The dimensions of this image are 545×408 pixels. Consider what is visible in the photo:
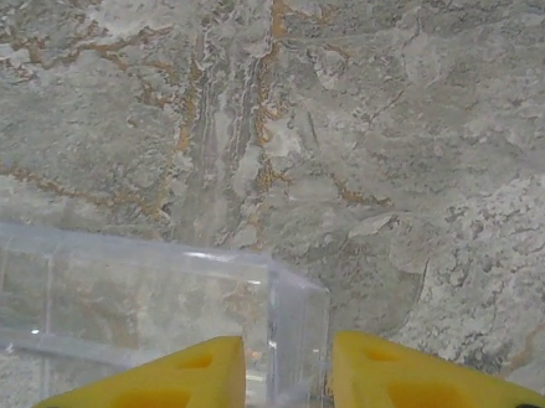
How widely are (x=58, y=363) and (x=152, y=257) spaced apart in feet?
0.19

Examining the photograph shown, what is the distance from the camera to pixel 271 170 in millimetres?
162

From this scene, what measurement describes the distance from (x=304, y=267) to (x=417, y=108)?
6.3cm

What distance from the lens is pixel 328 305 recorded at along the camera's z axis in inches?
6.35

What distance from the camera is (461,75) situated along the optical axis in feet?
0.47

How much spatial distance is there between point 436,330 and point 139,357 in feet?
0.34

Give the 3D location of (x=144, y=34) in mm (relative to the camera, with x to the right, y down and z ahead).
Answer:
(-46, -61, 170)

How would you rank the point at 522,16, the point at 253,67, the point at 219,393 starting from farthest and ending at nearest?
the point at 253,67 > the point at 522,16 > the point at 219,393

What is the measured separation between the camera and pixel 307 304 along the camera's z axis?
0.535ft

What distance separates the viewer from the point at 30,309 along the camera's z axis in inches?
7.58

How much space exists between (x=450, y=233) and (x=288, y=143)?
58 millimetres

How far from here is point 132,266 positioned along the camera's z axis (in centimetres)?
17.9

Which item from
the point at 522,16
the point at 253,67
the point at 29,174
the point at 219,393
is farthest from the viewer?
the point at 29,174

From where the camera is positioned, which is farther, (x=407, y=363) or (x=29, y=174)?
(x=29, y=174)

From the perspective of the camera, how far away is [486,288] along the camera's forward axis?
0.485 feet

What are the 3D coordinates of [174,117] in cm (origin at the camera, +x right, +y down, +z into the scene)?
(-3.4, -3.1, 17.0)

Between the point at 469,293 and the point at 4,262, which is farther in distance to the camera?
the point at 4,262

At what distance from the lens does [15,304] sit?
194mm

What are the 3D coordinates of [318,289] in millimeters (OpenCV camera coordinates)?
(15, 28, 162)

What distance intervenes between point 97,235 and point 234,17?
0.09m

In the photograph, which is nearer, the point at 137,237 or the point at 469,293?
the point at 469,293

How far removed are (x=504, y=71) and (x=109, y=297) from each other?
15.5 cm

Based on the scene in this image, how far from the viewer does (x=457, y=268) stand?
0.491ft
